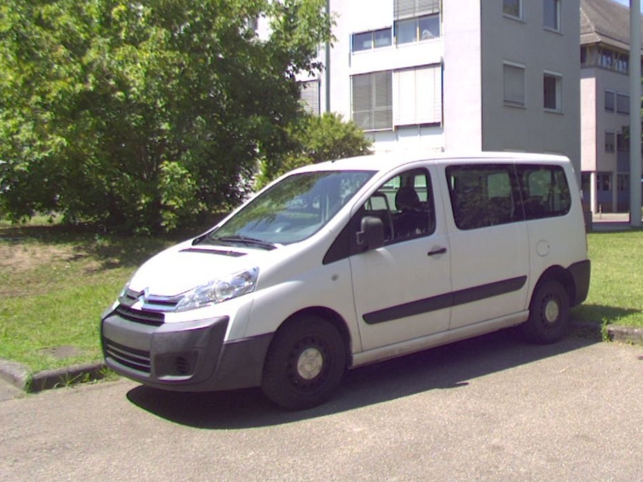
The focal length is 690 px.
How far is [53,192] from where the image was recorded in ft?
49.2

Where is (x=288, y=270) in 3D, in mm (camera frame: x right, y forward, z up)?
(-206, 4898, -194)

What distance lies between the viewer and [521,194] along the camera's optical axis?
256 inches

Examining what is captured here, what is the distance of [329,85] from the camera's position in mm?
27248

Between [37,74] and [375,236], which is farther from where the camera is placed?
[37,74]

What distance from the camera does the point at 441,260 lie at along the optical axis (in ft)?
18.9

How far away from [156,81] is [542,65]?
1760cm

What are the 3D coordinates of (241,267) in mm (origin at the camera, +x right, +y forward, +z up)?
(-508, 4812, -170)

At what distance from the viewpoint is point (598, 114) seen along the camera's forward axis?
4718cm

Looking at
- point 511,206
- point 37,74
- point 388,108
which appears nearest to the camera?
point 511,206

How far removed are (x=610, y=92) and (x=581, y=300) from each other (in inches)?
1842

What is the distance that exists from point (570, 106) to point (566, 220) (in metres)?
21.3

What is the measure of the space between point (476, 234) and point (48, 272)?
7.55 metres

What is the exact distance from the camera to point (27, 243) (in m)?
12.9

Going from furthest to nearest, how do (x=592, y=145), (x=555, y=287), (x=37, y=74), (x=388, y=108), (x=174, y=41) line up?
(x=592, y=145) > (x=388, y=108) > (x=174, y=41) > (x=37, y=74) > (x=555, y=287)

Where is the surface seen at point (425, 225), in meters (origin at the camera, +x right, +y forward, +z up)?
(0.92, 5.95, 0.13)

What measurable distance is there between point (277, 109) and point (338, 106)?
1424 cm

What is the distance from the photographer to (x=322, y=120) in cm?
2352

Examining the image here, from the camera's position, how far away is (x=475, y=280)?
19.6 ft

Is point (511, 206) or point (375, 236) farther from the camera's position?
point (511, 206)

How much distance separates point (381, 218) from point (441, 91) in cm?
1899

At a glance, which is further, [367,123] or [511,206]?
[367,123]

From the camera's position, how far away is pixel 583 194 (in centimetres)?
717
